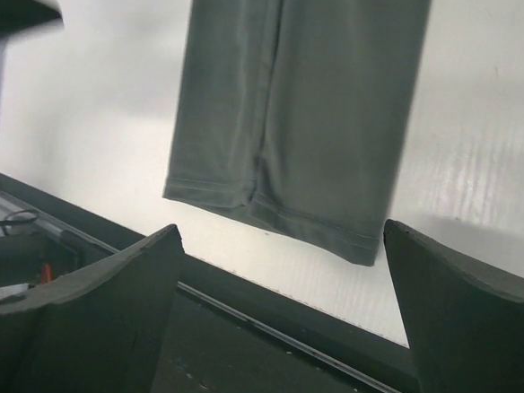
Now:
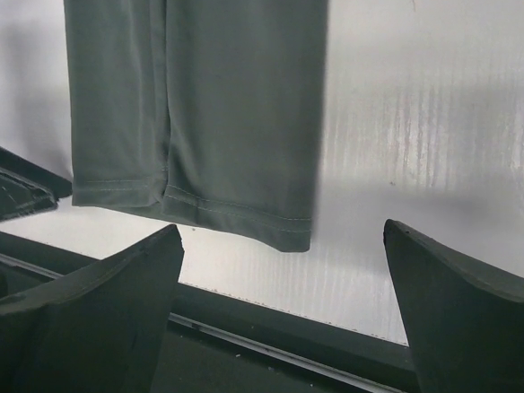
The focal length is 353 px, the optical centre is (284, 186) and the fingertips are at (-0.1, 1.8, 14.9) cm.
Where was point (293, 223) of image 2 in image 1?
[363, 239]
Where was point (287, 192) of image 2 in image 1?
[360, 213]
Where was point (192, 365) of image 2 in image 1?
[243, 356]
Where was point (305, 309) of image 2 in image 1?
[360, 319]
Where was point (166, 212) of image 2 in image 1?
[253, 215]
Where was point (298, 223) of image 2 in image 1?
[367, 241]
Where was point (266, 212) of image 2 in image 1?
[338, 227]
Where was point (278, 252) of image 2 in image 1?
[343, 264]
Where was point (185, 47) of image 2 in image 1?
[288, 79]
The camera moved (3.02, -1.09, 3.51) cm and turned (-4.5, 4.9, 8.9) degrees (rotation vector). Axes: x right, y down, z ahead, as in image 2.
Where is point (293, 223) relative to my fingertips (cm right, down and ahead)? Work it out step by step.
In image 1: (363, 239)
Lens distortion: small
Corrected for the turn = (363, 239) rotated by (4.5, -4.9, -8.9) degrees = (336, 200)
Parallax in x = 336 − 293 = 43 px
Pixels from centre = 336 − 284 = 52 px
Depth = (focal length × move right − pixels from centre × move ahead) / parallax = (353 × 3.02 − 52 × 3.51) / 43 = (1066.06 − 182.52) / 43 = 883.54 / 43 = 20.5 cm
Right of the camera = (x − centre x) × depth / focal length = (293 − 284) × 20.5 / 353 = 0.5 cm
Down from the camera = (y − centre y) × depth / focal length = (223 − 186) × 20.5 / 353 = 2.1 cm
From the fingertips = (right, down, depth) − fingertips = (0.5, 2.1, 20.5) − (-0.1, 1.8, 14.9) = (0.6, 0.3, 5.6) cm
Between the fingers? no
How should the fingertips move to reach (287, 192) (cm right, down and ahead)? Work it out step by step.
In image 1: (360, 213)
Lens distortion: small
Corrected for the turn = (360, 213) rotated by (4.5, -4.9, -8.9) degrees = (330, 176)
Parallax in x = 330 − 287 = 43 px
Pixels from centre = 330 − 284 = 46 px
Depth = (focal length × move right − pixels from centre × move ahead) / parallax = (353 × 3.02 − 46 × 3.51) / 43 = (1066.06 − 161.46) / 43 = 904.6 / 43 = 21.0 cm
Right of the camera = (x − centre x) × depth / focal length = (287 − 284) × 21.0 / 353 = 0.2 cm
Down from the camera = (y − centre y) × depth / focal length = (192 − 186) × 21.0 / 353 = 0.4 cm
From the fingertips = (right, down, depth) − fingertips = (0.2, 0.4, 21.0) − (-0.1, 1.8, 14.9) = (0.3, -1.4, 6.1) cm
Between the fingers? no
